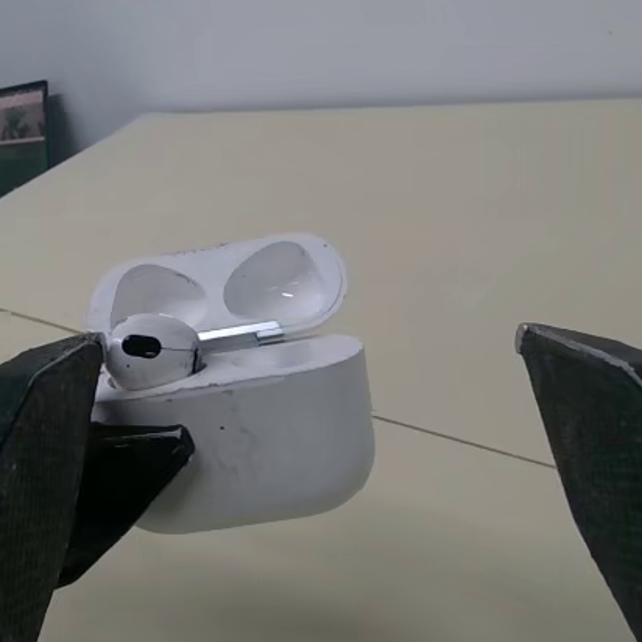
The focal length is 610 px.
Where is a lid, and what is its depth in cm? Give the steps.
Position in the image: (285, 279)
Edge pixels: (98, 283), (345, 283)
Apparent span = 345 - 98 = 247 px
Real span: about 4.7 cm
Depth = focal length * real span / apparent span = 610 * 4.7 / 247 = 11.6 cm
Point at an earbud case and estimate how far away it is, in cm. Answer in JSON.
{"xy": [276, 415], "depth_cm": 10.5}
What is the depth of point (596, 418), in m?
0.079
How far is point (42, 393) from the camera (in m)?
0.076
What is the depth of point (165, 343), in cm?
10.4
